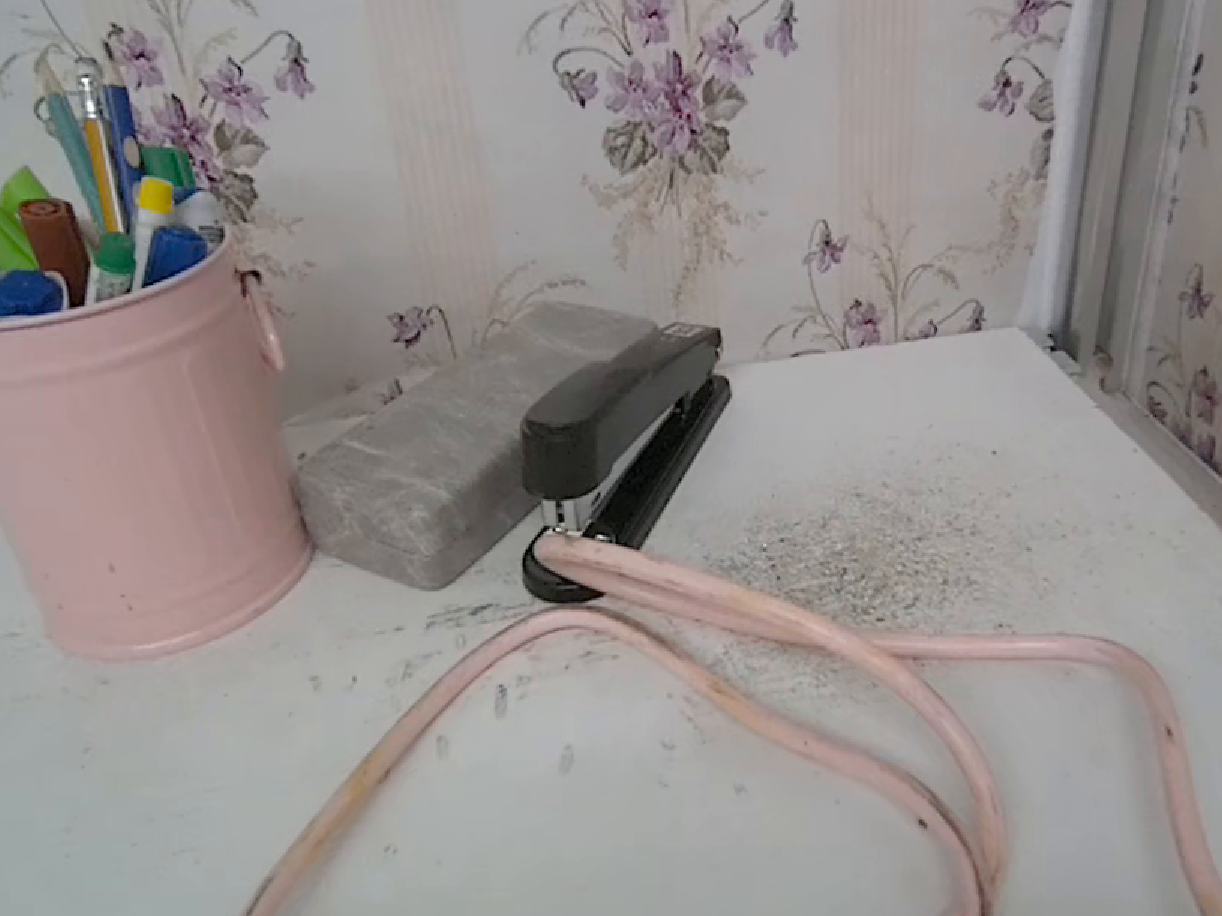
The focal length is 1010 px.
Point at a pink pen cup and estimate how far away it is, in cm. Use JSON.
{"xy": [114, 480], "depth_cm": 31.0}
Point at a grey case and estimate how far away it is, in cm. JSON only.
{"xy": [426, 471], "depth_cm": 36.0}
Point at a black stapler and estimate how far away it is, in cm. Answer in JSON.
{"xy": [622, 416], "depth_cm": 35.5}
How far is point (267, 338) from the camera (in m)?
0.348
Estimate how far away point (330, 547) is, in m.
0.371
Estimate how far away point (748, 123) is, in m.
0.490
